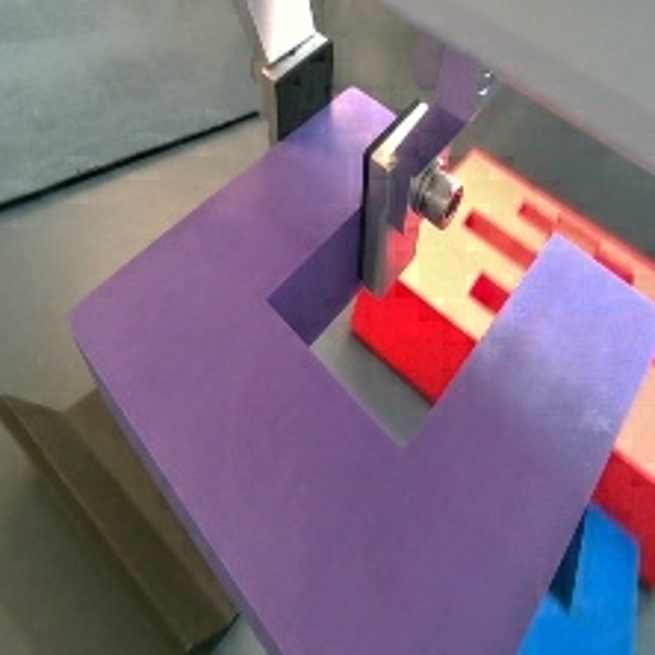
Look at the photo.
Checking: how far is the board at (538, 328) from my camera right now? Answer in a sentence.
In camera coordinates, the board at (538, 328) has a depth of 115 millimetres.
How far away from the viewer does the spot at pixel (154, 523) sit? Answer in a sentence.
In camera coordinates, the spot at pixel (154, 523) has a depth of 216 millimetres.
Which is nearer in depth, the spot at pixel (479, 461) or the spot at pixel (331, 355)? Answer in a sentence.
Of the spot at pixel (479, 461) and the spot at pixel (331, 355), the one in front from the camera's view is the spot at pixel (479, 461).
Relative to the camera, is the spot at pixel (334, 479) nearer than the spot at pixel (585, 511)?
yes
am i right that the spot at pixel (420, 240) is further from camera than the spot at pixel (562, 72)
yes
